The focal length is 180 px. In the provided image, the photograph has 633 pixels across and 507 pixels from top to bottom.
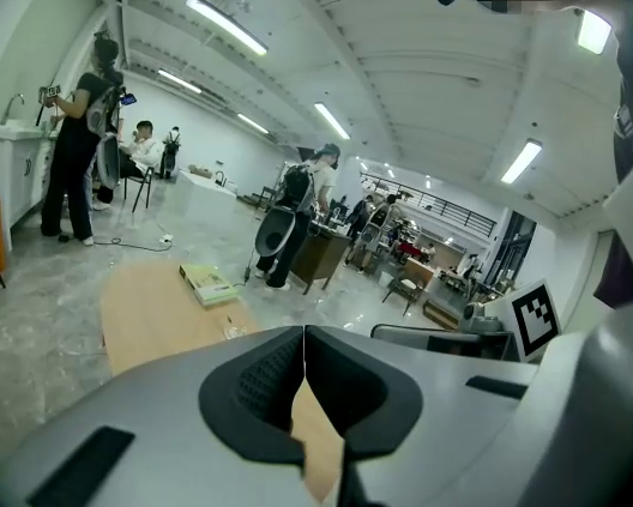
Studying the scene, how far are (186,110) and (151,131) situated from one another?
3.239 meters

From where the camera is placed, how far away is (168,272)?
63.4 centimetres

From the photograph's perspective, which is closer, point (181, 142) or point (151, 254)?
point (151, 254)

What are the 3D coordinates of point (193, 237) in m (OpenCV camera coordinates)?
(-1.565, -0.183, 2.015)

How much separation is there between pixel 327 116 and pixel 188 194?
291.7cm

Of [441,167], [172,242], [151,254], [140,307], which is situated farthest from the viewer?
[441,167]

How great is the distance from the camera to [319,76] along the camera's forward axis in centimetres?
221.0

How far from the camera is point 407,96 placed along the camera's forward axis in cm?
194.8

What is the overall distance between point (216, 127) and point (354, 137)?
3981 millimetres

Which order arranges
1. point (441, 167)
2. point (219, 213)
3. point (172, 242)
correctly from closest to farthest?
point (172, 242) < point (219, 213) < point (441, 167)

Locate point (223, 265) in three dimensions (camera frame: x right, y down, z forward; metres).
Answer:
(-0.985, 0.138, 1.787)

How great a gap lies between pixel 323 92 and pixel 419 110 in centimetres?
176.6

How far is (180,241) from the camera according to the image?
70.04 inches

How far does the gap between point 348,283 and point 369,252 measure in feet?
4.054

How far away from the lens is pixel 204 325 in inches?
20.45

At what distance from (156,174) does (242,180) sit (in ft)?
8.485

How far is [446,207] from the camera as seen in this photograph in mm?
3913

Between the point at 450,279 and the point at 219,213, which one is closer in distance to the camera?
the point at 219,213

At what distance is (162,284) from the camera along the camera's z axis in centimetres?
56.0

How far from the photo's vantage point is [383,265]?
4452 millimetres

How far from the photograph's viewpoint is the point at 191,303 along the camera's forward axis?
0.567m

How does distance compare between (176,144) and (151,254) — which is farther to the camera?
(176,144)

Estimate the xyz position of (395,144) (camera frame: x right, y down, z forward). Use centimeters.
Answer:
(172.3, -230.8, 336.2)
